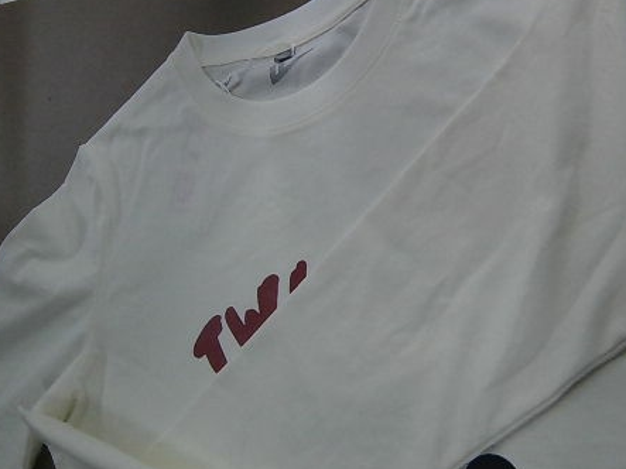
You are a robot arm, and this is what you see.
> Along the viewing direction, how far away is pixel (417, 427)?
~14 in
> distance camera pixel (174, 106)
~20 in
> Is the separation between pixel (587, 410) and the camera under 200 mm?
No
